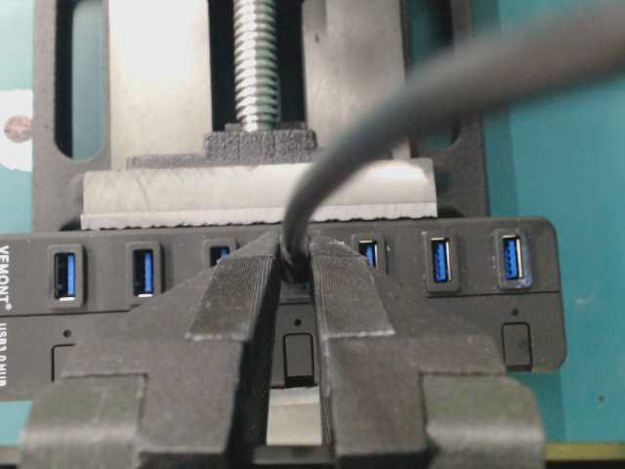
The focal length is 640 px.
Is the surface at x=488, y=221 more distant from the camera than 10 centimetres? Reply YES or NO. YES
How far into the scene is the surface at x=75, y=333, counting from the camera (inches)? It's about 6.8 inches away.
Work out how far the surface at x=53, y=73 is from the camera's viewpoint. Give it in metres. Roughly 0.230 metres.
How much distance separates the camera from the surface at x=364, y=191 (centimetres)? Roughly 18.3 centimetres.
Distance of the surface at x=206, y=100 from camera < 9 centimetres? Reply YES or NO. NO
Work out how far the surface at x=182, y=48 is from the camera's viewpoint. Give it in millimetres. I'd say 212 millimetres.
